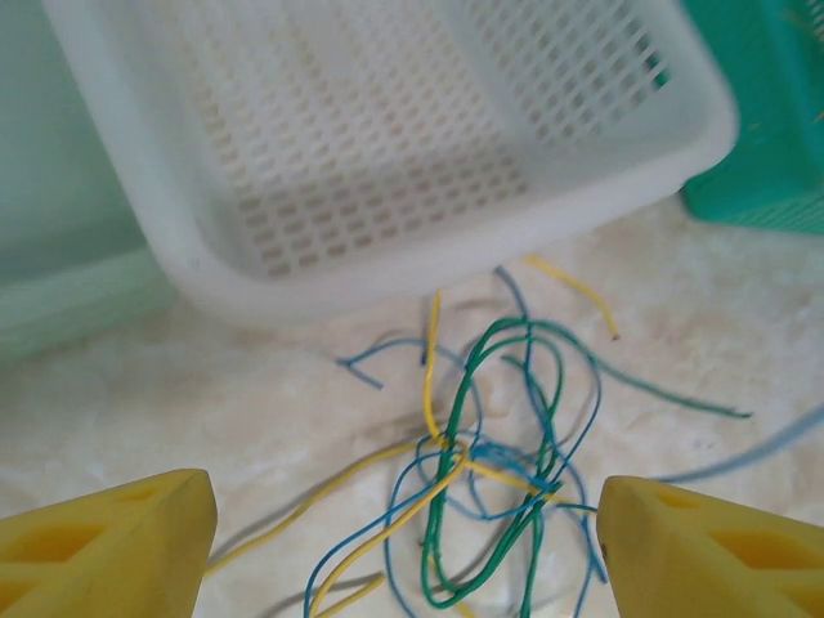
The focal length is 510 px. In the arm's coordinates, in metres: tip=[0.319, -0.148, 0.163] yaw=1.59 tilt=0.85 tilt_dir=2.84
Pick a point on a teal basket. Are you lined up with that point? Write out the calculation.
Teal basket: at (765, 41)
Spot straight below the gripper: (293, 491)
Error right in the picture ≈ 0.225 m
Error up in the picture ≈ 0.236 m
Picture right, in the arm's axes = (cos(yaw), sin(yaw)) = (cos(1.59), sin(1.59)) = (-0.019, 1.000)
Picture up, in the arm's axes = (-sin(yaw), cos(yaw)) = (-1.000, -0.019)
Move = error right * picture right + error up * picture up = 0.225 * (-0.019, 1.000) + 0.236 * (-1.000, -0.019) = (-0.240, 0.221) m
Goal = tip + move = (0.319, -0.148) + (-0.240, 0.221) = (0.079, 0.073) m
Distance to move = sqrt((-0.240)^2 + 0.221^2) = 0.326 m
Lined up (within 0.02 m)? 0.326 >= 0.02, so no
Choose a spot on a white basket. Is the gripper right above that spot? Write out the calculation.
White basket: at (322, 157)
Spot straight below the gripper: (293, 491)
Error right in the picture ≈ 0.001 m
Error up in the picture ≈ 0.171 m
Picture right, in the arm's axes = (cos(yaw), sin(yaw)) = (cos(1.59), sin(1.59)) = (-0.019, 1.000)
Picture up, in the arm's axes = (-sin(yaw), cos(yaw)) = (-1.000, -0.019)
Move = error right * picture right + error up * picture up = 0.001 * (-0.019, 1.000) + 0.171 * (-1.000, -0.019) = (-0.171, -0.002) m
Goal = tip + move = (0.319, -0.148) + (-0.171, -0.002) = (0.148, -0.150) m
Distance to move = sqrt((-0.171)^2 + (-0.002)^2) = 0.171 m
Lined up (within 0.02 m)? 0.171 >= 0.02, so no
